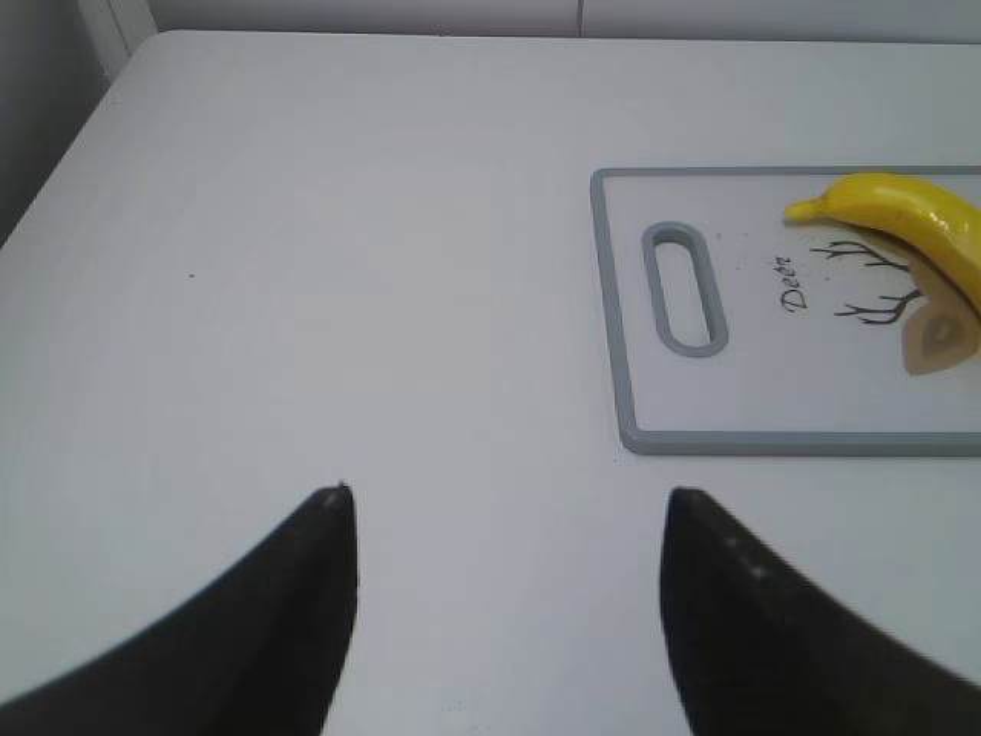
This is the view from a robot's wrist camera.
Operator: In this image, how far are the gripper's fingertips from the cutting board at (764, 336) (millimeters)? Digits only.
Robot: 347
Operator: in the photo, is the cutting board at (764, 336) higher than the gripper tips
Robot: yes
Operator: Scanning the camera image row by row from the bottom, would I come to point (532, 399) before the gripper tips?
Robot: no
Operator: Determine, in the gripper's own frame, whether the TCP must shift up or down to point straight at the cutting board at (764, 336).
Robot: down
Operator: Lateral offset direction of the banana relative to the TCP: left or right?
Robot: right
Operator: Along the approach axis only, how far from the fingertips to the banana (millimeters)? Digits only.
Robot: 357
